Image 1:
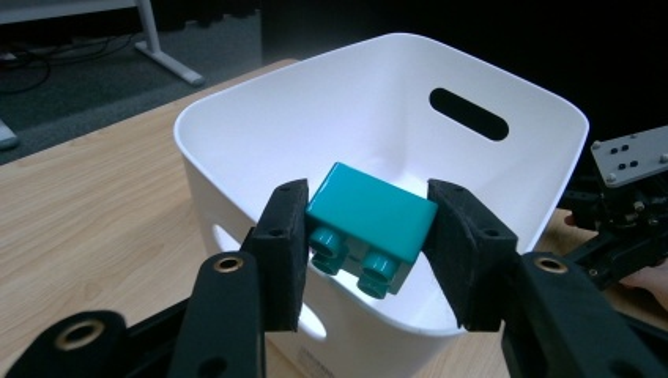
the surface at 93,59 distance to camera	163.1 centimetres
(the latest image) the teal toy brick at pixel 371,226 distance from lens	8.9 centimetres
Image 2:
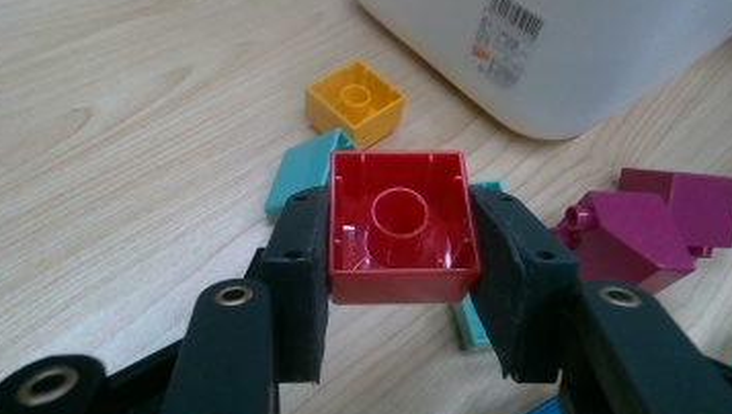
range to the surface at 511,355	7.9 centimetres
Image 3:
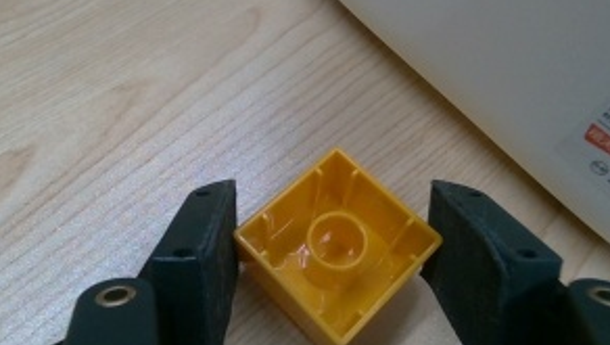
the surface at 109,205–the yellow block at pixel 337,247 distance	6.2 centimetres
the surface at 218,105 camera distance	13.4 centimetres
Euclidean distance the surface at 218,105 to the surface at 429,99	6.5 centimetres
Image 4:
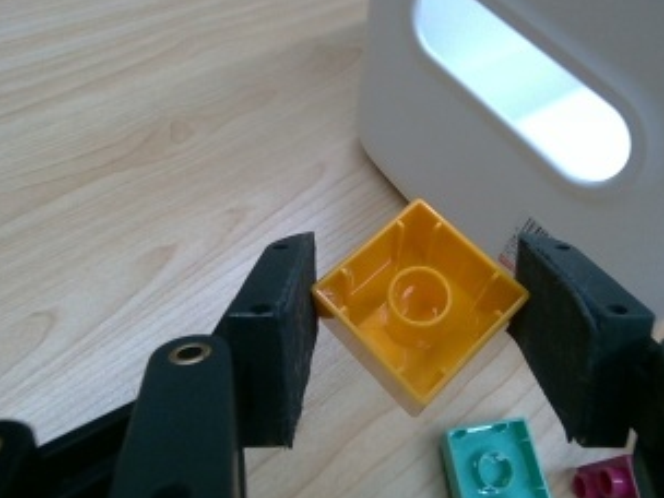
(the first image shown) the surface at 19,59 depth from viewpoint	151.1 centimetres
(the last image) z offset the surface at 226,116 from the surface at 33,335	6.8 centimetres
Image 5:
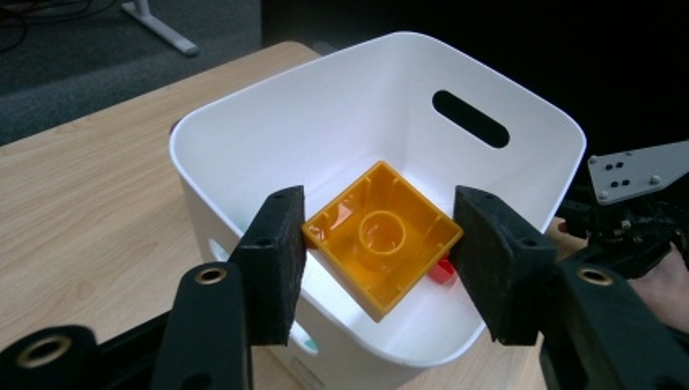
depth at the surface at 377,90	33.9 centimetres
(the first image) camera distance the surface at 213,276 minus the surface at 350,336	-7.7 centimetres
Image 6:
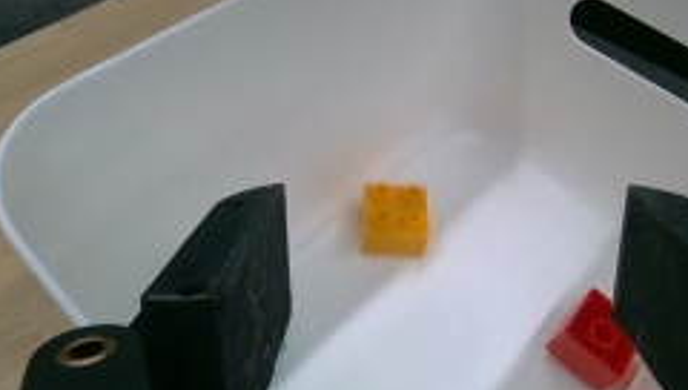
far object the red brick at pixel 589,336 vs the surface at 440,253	the surface at 440,253
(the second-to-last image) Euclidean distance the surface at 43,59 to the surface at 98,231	152.0 centimetres
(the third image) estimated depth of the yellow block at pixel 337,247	9.5 centimetres
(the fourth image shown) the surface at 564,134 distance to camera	26.5 centimetres
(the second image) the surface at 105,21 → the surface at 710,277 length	31.3 centimetres
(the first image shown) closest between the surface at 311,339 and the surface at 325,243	the surface at 325,243
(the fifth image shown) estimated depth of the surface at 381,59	31.5 centimetres
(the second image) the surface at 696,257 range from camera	18.8 centimetres
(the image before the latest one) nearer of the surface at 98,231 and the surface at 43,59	the surface at 98,231
